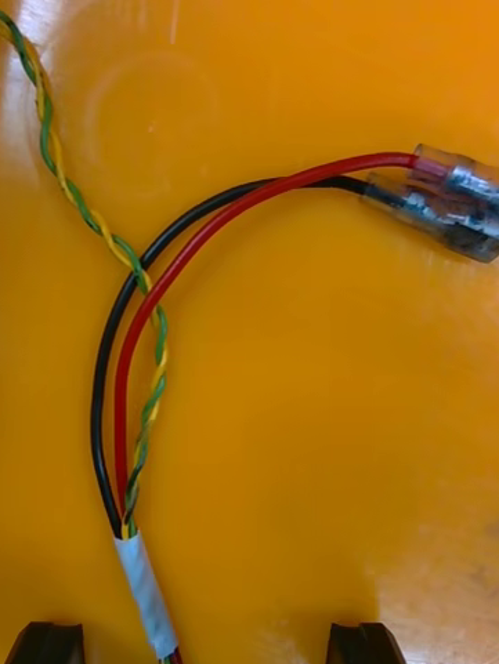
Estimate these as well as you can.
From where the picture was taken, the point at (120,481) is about 0.090 m away.
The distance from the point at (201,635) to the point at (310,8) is 0.105 m.
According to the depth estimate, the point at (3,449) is 0.089 m from the camera.
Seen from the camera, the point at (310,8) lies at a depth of 0.083 m.
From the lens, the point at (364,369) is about 0.091 m away.
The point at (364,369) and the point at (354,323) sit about 0.008 m from each other.
